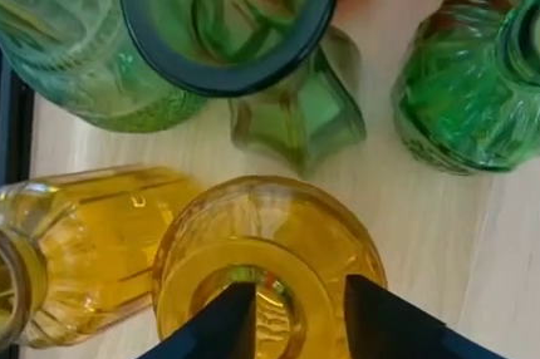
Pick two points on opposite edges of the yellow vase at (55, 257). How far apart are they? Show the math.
True size ≈ 5.2 cm
Edges: (45, 178), (68, 344)
Size in pixels = √((68 − 45)² + (344 − 178)²) = 168 px
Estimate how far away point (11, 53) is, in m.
0.118
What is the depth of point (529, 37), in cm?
10.2
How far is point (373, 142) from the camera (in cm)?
18.3
